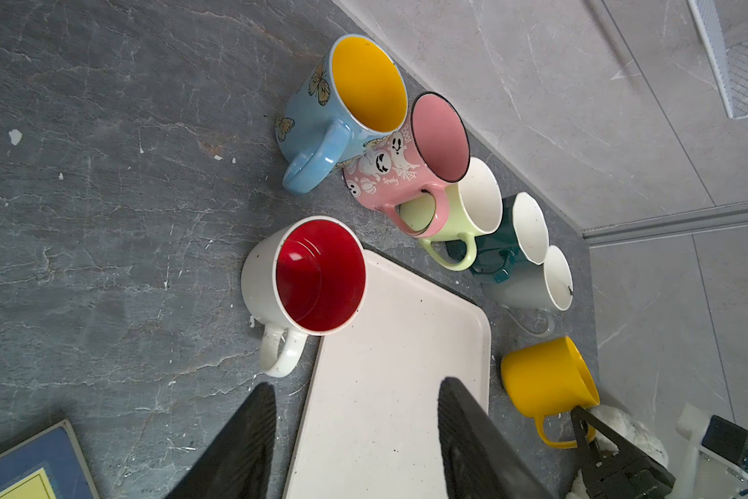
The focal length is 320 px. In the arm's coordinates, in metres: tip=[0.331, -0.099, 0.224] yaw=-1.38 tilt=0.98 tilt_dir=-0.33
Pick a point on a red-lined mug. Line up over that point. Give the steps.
Red-lined mug: at (421, 158)
Spot straight below the gripper: (200, 363)
Error right in the image ≈ 0.135 m
Error up in the image ≈ 0.160 m
Image right, in the arm's axes = (cos(yaw), sin(yaw)) = (cos(-1.38), sin(-1.38)) = (0.190, -0.982)
Image up, in the arm's axes = (-sin(yaw), cos(yaw)) = (0.982, 0.190)
Move = error right × image right + error up × image up = 0.135 × (0.190, -0.982) + 0.160 × (0.982, 0.190) = (0.183, -0.102) m
Target = tip + move = (0.331, -0.099) + (0.183, -0.102) = (0.514, -0.201) m
Distance to move = √(0.183² + (-0.102)²) = 0.210 m
Lined up before the move (within 0.02 m)? 0.210 ≥ 0.02, so no
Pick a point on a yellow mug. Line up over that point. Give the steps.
Yellow mug: at (548, 381)
Spot straight below the gripper: (200, 363)
Error right in the image ≈ 0.402 m
Error up in the image ≈ -0.032 m
Image right, in the arm's axes = (cos(yaw), sin(yaw)) = (cos(-1.38), sin(-1.38)) = (0.190, -0.982)
Image up, in the arm's axes = (-sin(yaw), cos(yaw)) = (0.982, 0.190)
Move = error right × image right + error up × image up = 0.402 × (0.190, -0.982) + (-0.032) × (0.982, 0.190) = (0.045, -0.401) m
Target = tip + move = (0.331, -0.099) + (0.045, -0.401) = (0.376, -0.500) m
Distance to move = √(0.045² + (-0.401)²) = 0.404 m
Lined up before the move (within 0.02 m)? 0.404 ≥ 0.02, so no
